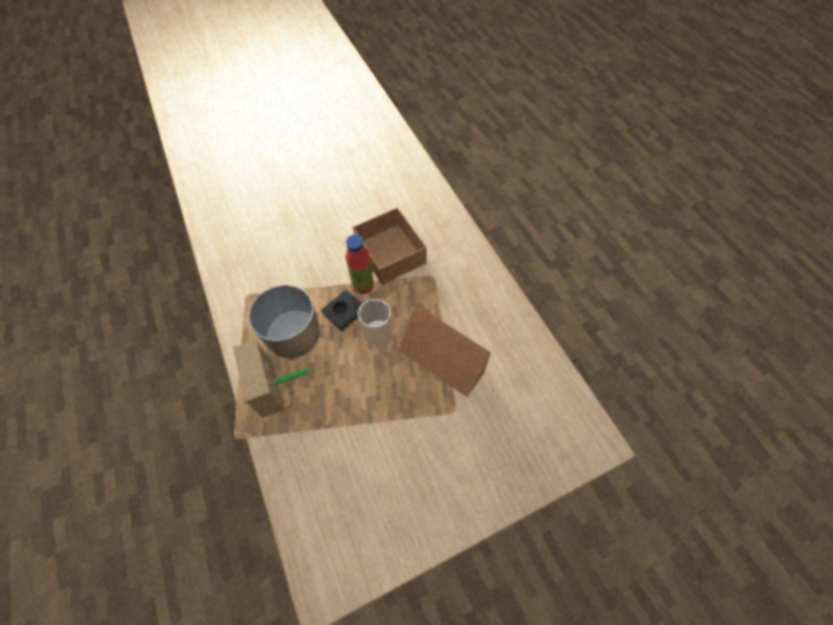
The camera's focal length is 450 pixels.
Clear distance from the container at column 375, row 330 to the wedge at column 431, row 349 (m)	0.024 m
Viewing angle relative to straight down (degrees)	29 deg
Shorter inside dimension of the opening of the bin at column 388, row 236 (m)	0.101 m
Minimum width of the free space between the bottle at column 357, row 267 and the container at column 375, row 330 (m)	0.065 m
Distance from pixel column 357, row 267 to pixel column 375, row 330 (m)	0.122 m
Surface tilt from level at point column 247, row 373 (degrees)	0 deg
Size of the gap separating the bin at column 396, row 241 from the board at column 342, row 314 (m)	0.061 m
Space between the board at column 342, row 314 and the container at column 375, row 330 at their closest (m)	0.024 m
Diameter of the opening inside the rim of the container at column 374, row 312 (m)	0.052 m
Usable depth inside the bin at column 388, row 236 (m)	0.054 m
